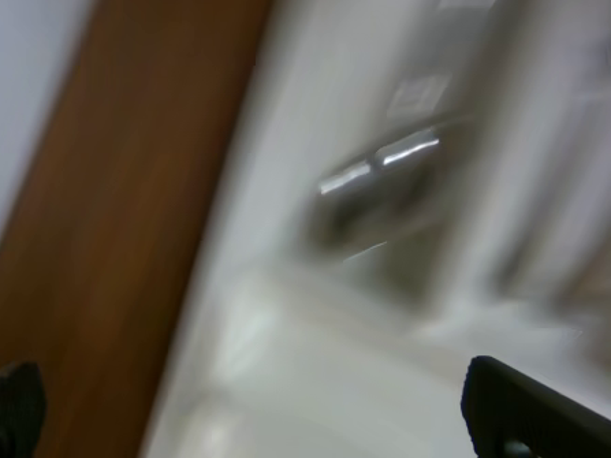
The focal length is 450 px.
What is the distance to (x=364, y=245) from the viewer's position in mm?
260

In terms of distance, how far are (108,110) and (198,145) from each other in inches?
3.30

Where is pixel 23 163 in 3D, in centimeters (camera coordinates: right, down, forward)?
(-23.3, -5.4, 34.3)

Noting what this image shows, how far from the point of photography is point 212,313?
242 millimetres

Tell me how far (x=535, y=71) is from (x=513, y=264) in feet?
0.327

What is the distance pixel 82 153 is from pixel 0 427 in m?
0.291

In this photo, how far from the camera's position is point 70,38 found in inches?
12.84

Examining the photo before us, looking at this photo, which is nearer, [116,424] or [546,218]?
[546,218]

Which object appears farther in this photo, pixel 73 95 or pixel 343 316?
pixel 73 95

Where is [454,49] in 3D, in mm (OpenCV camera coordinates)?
(80, -98, 250)

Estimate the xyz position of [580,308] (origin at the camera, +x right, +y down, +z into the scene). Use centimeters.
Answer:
(13.6, 4.0, 23.6)

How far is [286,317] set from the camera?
0.283 m

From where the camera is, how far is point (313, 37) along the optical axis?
235 millimetres

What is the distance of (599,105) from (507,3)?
70 millimetres

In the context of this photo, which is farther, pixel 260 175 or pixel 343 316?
pixel 343 316

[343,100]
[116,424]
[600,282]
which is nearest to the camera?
[600,282]

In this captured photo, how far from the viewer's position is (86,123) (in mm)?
323

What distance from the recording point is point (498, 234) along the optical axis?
246 millimetres

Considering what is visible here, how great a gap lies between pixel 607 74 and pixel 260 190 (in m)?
0.180

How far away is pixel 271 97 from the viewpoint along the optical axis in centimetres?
23.3

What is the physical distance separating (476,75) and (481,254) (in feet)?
0.314

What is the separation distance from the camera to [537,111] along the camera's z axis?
0.238 m

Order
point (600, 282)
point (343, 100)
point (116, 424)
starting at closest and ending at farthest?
point (600, 282), point (343, 100), point (116, 424)
